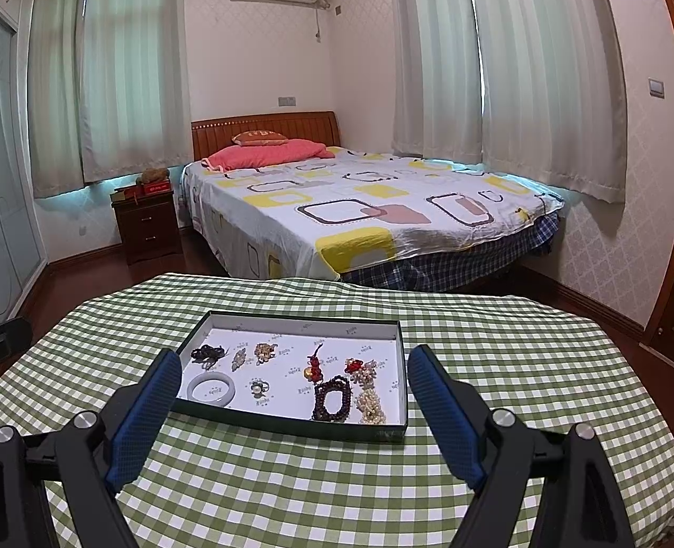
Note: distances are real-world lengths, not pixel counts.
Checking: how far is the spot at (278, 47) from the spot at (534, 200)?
about 2.427 metres
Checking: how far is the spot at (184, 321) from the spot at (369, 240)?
about 0.454 metres
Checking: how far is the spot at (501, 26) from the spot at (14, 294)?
about 3.175 metres
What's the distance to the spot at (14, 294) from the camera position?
about 1.193 metres
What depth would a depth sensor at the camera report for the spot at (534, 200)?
about 1.293 metres
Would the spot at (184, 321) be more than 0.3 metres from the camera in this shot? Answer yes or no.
yes
